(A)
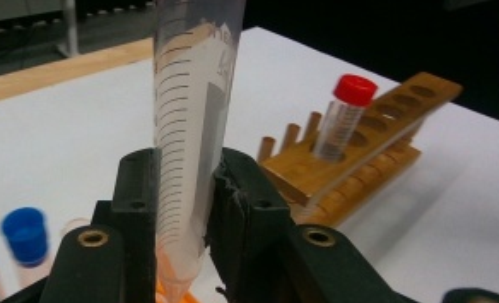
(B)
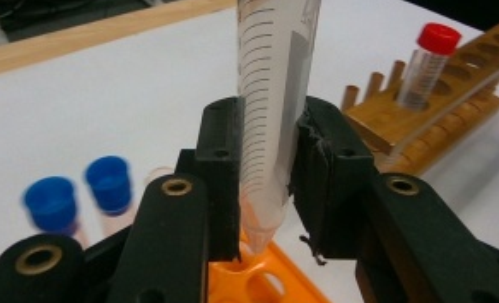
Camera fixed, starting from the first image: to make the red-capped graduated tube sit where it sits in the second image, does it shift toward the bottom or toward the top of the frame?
Toward the top.

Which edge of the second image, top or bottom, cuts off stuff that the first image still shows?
Top.

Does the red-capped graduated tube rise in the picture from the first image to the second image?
Yes.

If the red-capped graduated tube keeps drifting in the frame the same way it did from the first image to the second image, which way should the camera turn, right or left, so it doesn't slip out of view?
Right.

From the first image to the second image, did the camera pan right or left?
Left.

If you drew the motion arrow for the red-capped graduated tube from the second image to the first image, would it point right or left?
Left.

